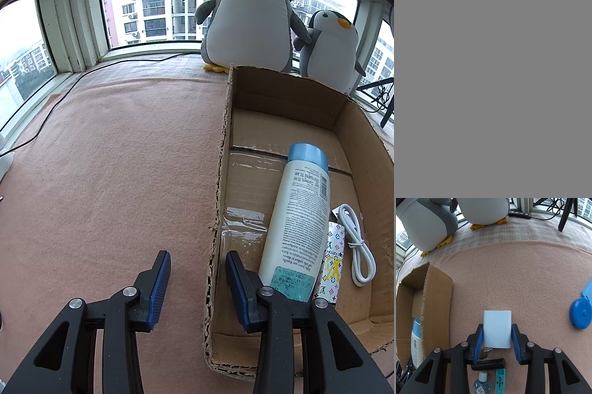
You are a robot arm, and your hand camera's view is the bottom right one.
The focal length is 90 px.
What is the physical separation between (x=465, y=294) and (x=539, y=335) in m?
0.137

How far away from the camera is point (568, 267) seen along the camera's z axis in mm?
127

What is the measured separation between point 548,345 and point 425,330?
0.170 meters

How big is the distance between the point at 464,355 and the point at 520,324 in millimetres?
89

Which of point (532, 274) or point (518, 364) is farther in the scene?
point (532, 274)

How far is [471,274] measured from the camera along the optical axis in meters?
0.166

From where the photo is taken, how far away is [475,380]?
0.368ft

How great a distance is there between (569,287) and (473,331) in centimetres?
17.4

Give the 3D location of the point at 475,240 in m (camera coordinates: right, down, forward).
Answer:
(-0.046, -0.137, 0.196)

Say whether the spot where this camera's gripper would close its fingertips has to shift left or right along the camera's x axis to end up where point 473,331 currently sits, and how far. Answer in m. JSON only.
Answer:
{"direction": "left", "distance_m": 0.038}

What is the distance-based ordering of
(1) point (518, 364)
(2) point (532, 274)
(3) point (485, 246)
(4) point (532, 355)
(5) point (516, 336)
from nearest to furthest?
1. (4) point (532, 355)
2. (5) point (516, 336)
3. (1) point (518, 364)
4. (2) point (532, 274)
5. (3) point (485, 246)

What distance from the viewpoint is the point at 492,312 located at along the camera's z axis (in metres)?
0.112

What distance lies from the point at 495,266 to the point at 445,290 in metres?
0.095

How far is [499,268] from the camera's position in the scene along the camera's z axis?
15.5 centimetres

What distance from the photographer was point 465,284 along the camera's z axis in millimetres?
163

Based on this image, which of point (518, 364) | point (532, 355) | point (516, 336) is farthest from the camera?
point (518, 364)

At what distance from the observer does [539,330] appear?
0.381 feet

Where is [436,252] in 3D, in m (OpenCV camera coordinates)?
(-0.180, -0.139, 0.228)

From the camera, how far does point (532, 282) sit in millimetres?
137

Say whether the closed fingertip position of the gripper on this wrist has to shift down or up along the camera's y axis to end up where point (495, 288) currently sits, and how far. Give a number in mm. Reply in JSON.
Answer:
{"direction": "up", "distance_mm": 58}

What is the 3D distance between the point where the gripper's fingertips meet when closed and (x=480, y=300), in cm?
5.3

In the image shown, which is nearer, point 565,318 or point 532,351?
point 532,351

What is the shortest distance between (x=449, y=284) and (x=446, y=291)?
0.016 metres

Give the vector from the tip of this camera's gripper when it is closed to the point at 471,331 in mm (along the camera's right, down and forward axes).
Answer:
(-42, 11, 12)

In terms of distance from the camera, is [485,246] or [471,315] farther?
[485,246]

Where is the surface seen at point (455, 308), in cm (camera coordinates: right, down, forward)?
(-6.9, 2.2, 15.6)

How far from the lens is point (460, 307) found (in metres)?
0.154
